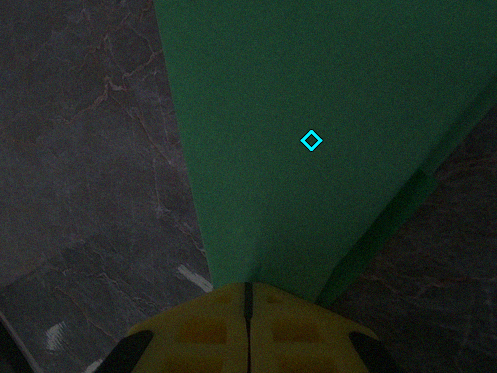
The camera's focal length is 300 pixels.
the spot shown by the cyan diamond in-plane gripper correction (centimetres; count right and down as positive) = 1.4, -5.0
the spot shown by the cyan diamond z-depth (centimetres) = 7.3
